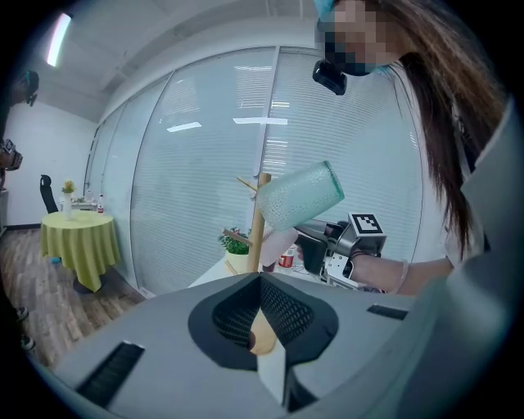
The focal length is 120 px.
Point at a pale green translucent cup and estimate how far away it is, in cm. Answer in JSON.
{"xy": [293, 198], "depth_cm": 14.6}
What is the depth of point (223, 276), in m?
0.431
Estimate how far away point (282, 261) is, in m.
0.514
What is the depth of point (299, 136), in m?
0.587
